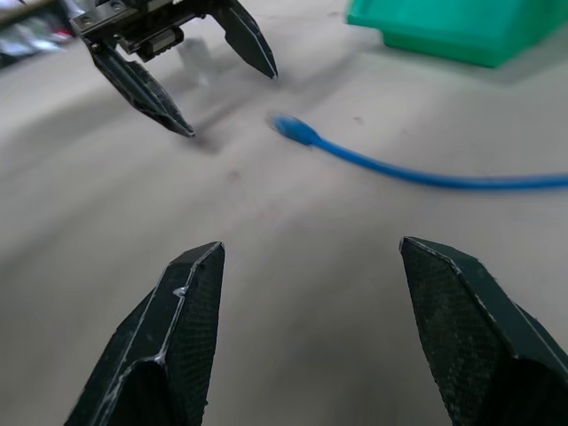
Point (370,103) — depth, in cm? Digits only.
21.1
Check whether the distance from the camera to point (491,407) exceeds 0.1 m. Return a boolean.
False
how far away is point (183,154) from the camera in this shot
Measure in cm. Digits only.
22.4
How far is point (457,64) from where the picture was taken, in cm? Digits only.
21.3
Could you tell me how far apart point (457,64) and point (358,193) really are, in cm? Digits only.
12.3
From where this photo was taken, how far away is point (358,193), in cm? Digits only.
15.9
